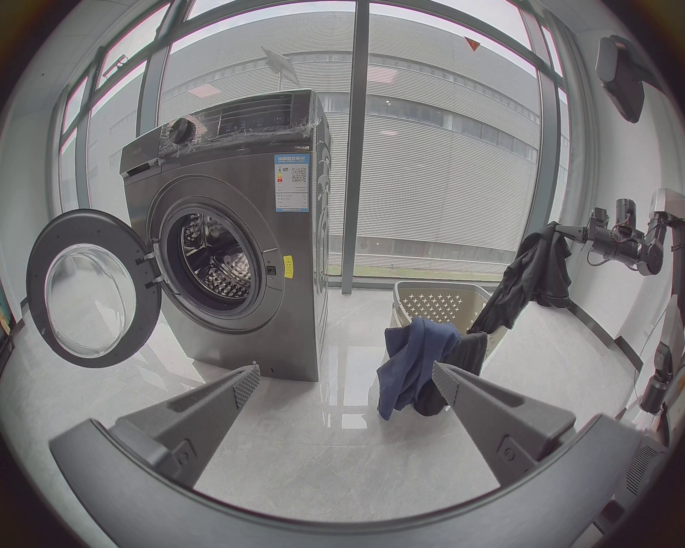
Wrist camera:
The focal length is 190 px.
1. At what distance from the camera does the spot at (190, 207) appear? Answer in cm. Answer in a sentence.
In camera coordinates, the spot at (190, 207) has a depth of 34.7 cm.
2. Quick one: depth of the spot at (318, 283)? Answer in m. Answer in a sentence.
From the lens, the spot at (318, 283) is about 0.492 m away.
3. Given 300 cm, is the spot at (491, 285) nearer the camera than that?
Yes
